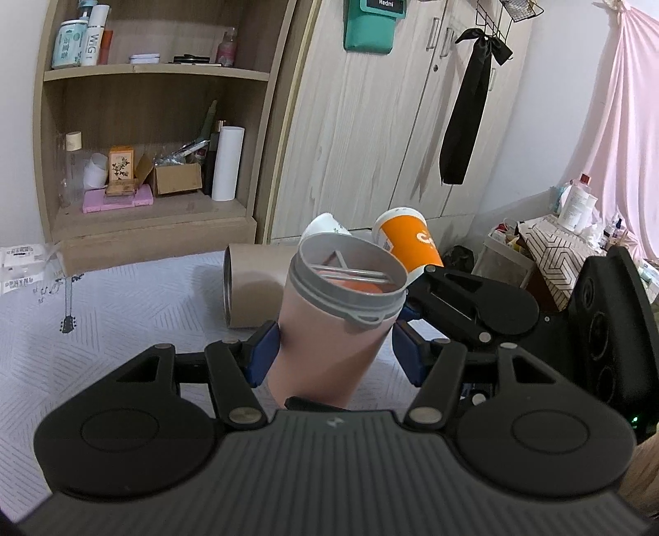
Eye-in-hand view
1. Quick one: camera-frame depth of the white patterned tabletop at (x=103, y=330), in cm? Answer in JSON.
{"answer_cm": 21.1}
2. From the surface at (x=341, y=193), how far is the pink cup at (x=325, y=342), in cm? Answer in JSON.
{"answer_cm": 66.8}
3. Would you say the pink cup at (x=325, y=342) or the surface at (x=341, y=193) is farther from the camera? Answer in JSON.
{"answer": "surface at (x=341, y=193)"}
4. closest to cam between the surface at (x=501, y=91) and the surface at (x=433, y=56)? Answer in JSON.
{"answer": "surface at (x=433, y=56)"}
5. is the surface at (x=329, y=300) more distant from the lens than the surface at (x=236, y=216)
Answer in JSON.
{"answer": false}
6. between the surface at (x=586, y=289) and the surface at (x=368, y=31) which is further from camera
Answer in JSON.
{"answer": "surface at (x=368, y=31)"}
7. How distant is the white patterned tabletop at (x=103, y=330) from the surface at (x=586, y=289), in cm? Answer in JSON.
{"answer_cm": 35.0}
